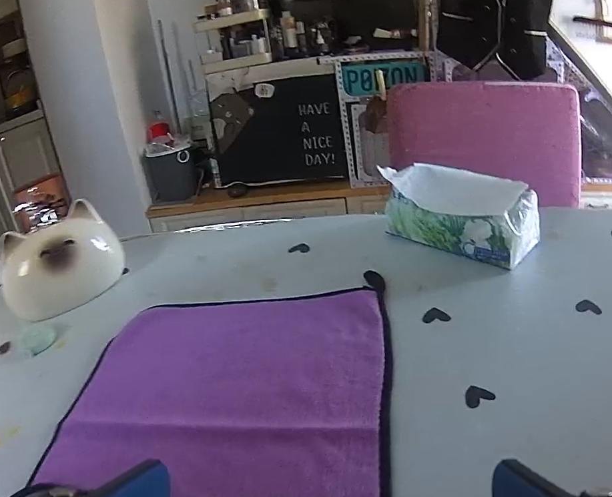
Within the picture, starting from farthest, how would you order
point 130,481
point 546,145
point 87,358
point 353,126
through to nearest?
point 353,126
point 546,145
point 87,358
point 130,481

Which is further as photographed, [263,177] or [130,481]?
[263,177]

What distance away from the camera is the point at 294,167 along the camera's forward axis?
2239 mm

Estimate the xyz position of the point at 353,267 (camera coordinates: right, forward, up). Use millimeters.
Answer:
(54, 565, -21)

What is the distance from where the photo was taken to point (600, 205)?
2.010m

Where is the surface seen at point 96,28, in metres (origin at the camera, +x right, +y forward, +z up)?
(-0.942, 1.962, 1.035)

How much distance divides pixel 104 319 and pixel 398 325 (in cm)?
33.8

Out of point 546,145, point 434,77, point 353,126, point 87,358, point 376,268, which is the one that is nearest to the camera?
point 87,358

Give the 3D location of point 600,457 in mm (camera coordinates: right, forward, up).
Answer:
(205, 277, -137)

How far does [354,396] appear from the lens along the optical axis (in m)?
0.371

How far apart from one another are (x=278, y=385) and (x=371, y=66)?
5.831 feet

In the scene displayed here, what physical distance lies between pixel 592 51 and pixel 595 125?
1.094ft

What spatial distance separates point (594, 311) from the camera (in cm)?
42.4

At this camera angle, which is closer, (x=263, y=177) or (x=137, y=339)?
(x=137, y=339)

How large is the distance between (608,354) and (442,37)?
170.8cm

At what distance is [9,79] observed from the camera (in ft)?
7.237

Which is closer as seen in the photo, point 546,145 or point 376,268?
point 376,268

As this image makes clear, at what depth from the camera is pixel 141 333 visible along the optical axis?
49.7 centimetres

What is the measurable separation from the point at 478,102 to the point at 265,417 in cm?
162.9

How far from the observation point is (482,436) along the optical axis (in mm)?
318

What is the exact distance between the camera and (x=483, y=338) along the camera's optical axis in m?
0.417

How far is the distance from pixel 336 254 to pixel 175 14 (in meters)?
2.263

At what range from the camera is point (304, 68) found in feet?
6.640
